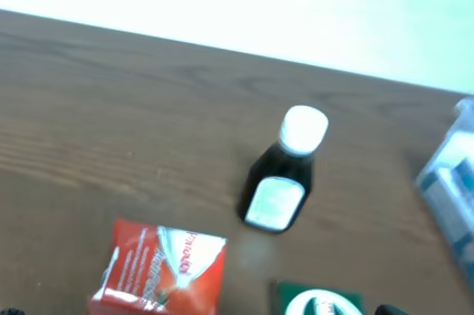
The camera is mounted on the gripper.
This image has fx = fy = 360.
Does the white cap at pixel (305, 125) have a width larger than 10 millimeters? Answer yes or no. Yes
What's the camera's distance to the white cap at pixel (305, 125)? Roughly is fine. 26 centimeters
